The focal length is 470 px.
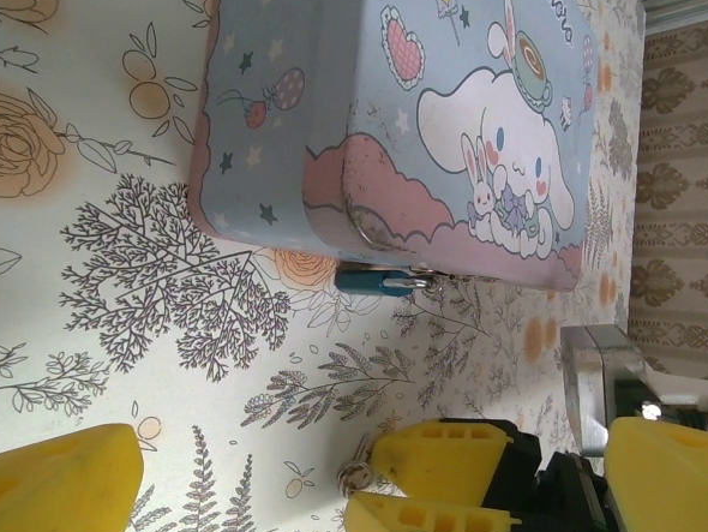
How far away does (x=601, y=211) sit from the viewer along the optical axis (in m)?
0.519

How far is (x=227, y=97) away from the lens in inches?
5.67

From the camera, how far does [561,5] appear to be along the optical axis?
19.1 centimetres

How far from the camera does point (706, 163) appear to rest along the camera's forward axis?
63.3cm

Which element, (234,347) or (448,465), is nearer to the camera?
(234,347)

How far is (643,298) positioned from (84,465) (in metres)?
0.750

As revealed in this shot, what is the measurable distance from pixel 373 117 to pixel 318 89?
0.016m

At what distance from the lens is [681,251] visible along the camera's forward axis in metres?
0.641

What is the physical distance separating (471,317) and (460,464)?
10.7 centimetres

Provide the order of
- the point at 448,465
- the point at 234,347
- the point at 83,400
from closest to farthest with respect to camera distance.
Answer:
the point at 83,400 → the point at 234,347 → the point at 448,465

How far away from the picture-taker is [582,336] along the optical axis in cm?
17.5

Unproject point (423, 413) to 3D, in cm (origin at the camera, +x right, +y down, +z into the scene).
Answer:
(3.9, 8.4, 26.3)

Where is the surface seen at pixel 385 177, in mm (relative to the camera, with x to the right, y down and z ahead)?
(8, -22, 114)

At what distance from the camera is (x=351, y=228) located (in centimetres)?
10.8

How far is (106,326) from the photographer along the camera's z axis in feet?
0.452

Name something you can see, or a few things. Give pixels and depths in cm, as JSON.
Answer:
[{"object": "padlock", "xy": [370, 279], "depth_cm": 19.4}, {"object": "tin", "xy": [395, 114], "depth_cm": 11.6}]

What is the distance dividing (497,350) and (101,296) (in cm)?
26.9

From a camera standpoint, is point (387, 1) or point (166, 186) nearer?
point (387, 1)
